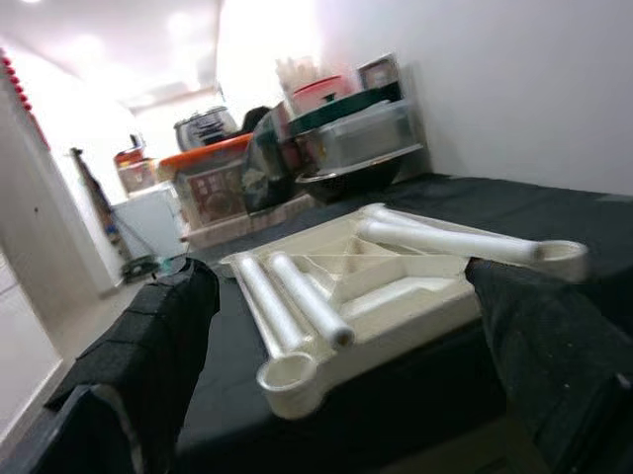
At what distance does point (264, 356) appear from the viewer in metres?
0.500

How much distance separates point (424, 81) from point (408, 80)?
0.085m

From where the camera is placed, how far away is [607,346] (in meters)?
0.065

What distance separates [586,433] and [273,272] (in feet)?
2.243

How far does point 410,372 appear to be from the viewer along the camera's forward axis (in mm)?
400

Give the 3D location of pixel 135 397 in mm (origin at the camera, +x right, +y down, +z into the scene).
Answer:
(-29, 25, 63)

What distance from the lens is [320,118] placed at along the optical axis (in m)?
1.206

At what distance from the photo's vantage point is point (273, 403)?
0.378 metres

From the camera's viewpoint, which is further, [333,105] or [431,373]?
[333,105]

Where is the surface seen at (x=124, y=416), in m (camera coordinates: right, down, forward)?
(-0.030, 0.028, 0.062)

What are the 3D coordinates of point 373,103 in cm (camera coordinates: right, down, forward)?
(16.4, -40.9, 122.4)

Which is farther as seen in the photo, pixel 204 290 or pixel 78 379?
pixel 204 290

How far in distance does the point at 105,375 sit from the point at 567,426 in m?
0.076

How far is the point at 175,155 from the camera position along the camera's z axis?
4.724 feet

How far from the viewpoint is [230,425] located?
39.1cm

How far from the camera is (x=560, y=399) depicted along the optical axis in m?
0.070

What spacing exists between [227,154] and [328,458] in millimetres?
1249

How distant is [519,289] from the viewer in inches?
3.30

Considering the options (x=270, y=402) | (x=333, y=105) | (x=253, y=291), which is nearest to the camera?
(x=270, y=402)

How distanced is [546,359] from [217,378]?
1.512ft

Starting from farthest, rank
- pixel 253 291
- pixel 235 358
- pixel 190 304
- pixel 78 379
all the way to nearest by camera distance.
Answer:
1. pixel 253 291
2. pixel 235 358
3. pixel 190 304
4. pixel 78 379

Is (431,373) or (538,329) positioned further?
(431,373)
